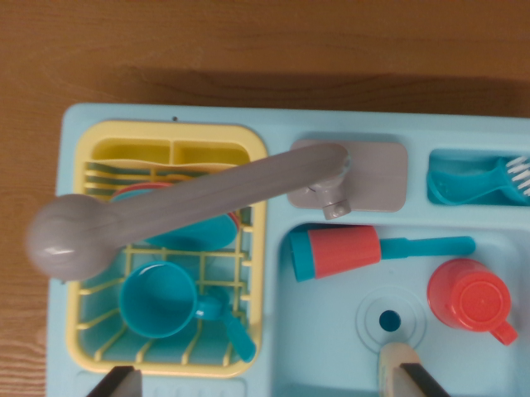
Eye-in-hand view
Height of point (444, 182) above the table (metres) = 0.097
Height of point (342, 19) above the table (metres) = 0.000
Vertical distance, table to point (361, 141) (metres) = 0.121
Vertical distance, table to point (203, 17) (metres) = 0.000
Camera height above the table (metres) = 0.476
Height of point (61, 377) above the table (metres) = 0.107
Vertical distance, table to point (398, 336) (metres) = 0.038
